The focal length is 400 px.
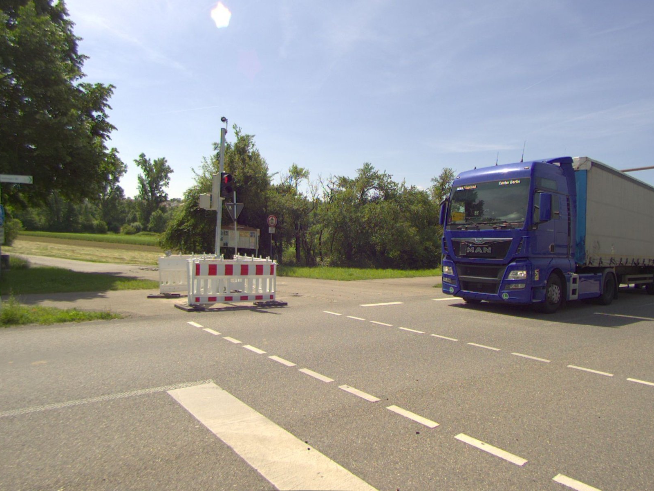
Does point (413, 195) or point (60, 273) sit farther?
point (413, 195)

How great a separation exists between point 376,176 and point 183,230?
43.6 ft

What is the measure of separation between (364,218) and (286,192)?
5055 mm

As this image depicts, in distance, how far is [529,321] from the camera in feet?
28.6

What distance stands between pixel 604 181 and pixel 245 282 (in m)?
11.0

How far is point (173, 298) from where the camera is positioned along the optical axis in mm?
10004

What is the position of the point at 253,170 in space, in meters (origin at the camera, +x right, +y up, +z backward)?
(-3.86, 3.75, -20.93)

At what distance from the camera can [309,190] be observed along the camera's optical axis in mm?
23776

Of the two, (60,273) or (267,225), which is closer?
(60,273)

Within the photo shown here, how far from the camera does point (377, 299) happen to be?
1151 cm

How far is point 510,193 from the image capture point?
1073 centimetres

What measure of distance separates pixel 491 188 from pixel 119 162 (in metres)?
14.3

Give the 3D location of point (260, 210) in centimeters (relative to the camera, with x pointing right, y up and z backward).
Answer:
(-385, 191, -2315)

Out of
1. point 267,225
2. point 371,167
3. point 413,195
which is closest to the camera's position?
point 267,225

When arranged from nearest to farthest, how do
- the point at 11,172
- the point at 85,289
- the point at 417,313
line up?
the point at 417,313, the point at 85,289, the point at 11,172

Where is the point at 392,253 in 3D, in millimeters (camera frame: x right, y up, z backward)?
(4588, -524, -28719)

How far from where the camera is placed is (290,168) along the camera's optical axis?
78.1 feet

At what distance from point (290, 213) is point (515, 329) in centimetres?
1612

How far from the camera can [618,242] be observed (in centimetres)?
1327

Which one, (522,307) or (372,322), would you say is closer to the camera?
(372,322)

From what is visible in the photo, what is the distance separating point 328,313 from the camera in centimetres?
888

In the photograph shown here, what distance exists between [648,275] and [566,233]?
905 cm

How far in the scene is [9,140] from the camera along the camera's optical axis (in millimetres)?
13844
